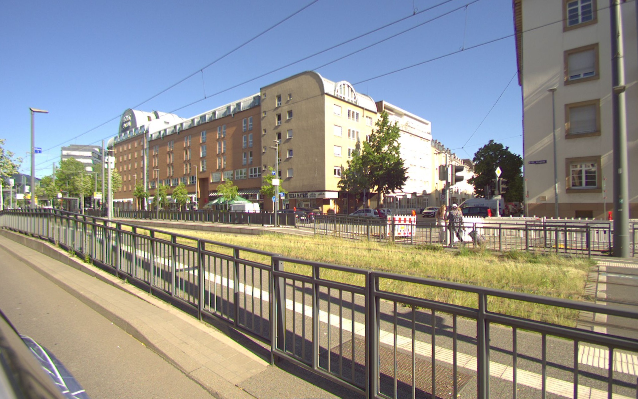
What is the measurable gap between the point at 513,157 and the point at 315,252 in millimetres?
50428

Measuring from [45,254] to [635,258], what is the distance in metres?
16.2

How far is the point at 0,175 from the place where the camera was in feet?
74.1

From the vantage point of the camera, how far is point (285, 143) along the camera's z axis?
157 feet

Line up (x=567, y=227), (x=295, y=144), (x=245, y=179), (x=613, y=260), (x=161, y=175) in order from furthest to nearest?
(x=161, y=175) > (x=245, y=179) > (x=295, y=144) > (x=567, y=227) > (x=613, y=260)

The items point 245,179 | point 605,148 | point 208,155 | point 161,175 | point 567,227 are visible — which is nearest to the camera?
point 567,227

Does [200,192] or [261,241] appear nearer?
[261,241]

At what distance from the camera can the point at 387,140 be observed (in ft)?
148

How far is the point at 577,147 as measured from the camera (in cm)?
1938

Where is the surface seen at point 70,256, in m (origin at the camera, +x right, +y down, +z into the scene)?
(-5.54, 1.29, 7.54)

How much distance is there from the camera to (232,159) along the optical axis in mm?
57792

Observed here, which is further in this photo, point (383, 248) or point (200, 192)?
point (200, 192)

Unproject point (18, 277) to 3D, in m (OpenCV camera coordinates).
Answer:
(-6.26, 1.63, 7.02)

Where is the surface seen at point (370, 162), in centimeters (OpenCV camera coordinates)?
(726, -455, 4265)

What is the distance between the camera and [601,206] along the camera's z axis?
18630 millimetres

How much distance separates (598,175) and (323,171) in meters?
28.5

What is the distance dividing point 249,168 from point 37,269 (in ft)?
157

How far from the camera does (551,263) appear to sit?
8.66m

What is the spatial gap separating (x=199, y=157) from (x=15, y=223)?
53148 millimetres

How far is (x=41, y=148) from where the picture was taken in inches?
497

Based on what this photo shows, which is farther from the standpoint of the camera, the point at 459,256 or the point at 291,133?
the point at 291,133

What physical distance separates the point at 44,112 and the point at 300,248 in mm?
11110

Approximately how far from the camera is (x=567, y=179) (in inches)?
774
